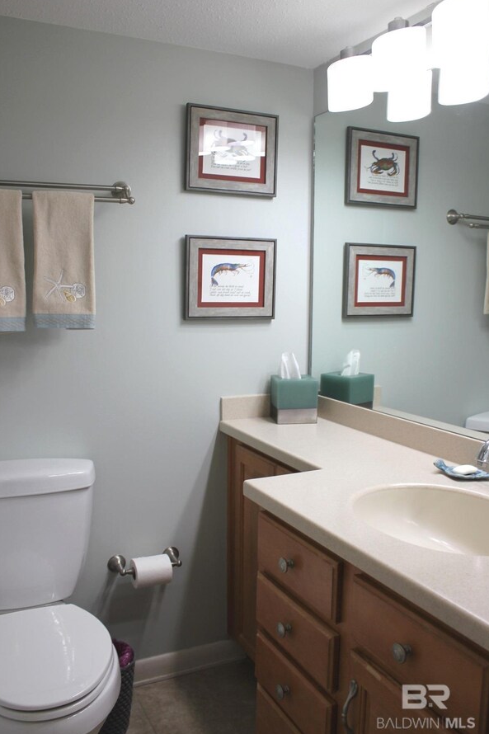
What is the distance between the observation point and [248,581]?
224 cm

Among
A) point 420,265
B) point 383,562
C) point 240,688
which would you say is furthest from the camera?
point 240,688

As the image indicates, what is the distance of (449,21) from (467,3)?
7 cm

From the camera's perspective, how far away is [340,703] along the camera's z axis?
137 cm

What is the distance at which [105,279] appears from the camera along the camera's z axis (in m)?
2.13

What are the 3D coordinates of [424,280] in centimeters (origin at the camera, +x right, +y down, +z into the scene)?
(55, -26, 190)

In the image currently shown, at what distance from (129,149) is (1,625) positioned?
5.03 ft

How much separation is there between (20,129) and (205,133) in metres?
0.62

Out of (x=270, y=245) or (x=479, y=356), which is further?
(x=270, y=245)

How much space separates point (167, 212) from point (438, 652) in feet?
5.41

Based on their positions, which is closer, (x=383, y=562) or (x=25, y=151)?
(x=383, y=562)

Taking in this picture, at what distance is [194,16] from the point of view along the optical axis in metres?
1.92

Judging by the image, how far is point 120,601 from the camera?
228cm

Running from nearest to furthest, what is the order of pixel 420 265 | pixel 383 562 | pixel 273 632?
pixel 383 562 < pixel 273 632 < pixel 420 265

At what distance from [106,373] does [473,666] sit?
1527 millimetres

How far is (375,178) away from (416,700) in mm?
1581

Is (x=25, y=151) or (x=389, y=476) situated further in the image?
(x=25, y=151)

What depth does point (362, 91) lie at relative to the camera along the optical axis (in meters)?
2.01

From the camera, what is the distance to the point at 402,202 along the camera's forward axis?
1.99 meters

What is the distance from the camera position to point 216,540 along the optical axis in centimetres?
243

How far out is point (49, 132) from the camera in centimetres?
202

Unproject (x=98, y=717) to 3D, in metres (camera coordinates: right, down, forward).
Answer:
(-0.36, 0.86, 1.54)

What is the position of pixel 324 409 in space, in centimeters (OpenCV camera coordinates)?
(31, 17, 243)
